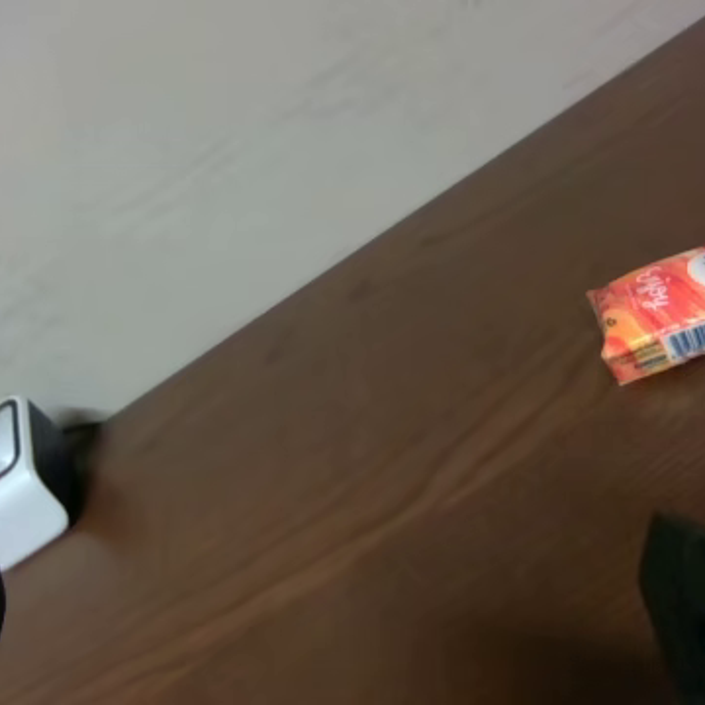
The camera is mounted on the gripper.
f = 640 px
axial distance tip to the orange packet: 20.2 cm.
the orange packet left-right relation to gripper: Right.
